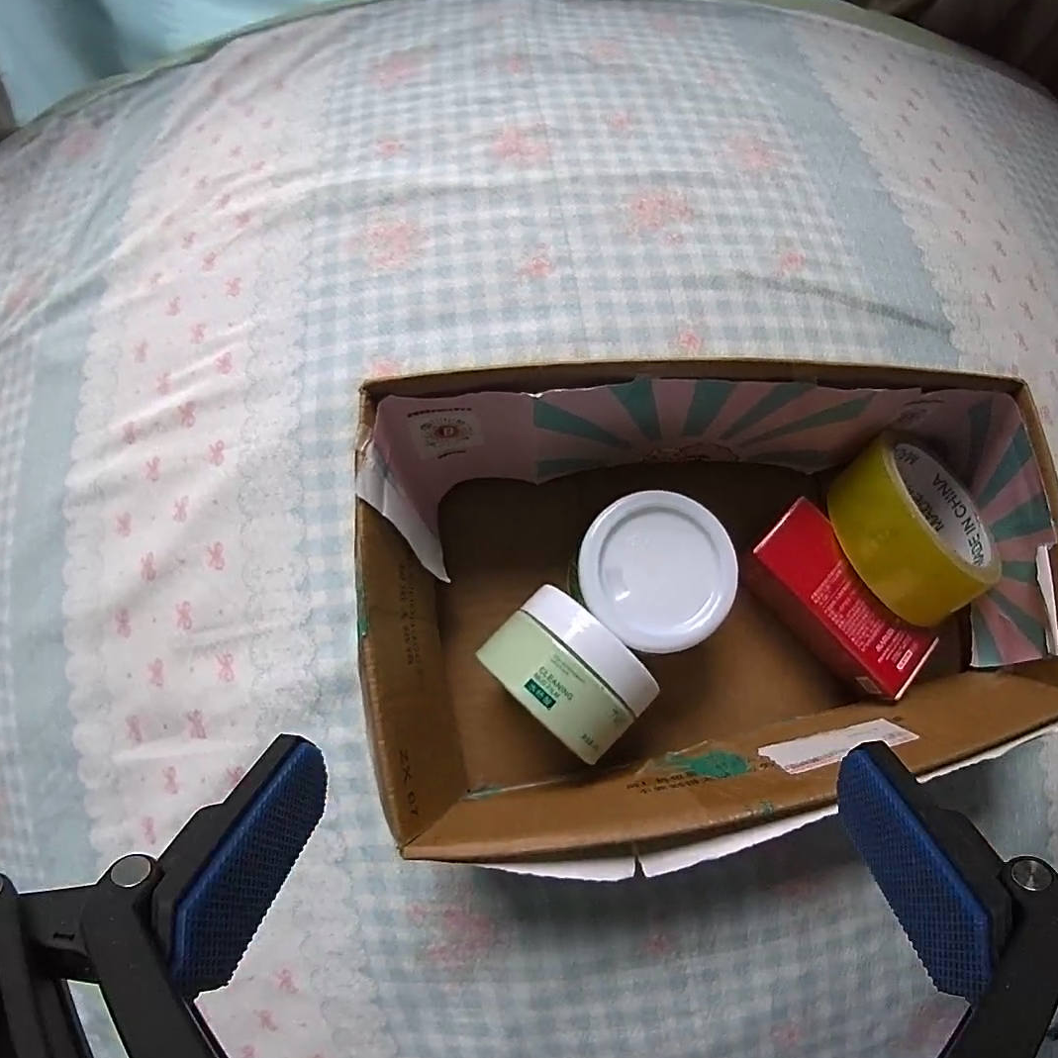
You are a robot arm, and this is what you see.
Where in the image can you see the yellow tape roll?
column 912, row 534

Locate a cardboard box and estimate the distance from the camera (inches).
column 427, row 757, 9 inches

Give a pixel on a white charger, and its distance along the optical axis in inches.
White charger not found

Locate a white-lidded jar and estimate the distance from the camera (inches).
column 659, row 569, 10 inches

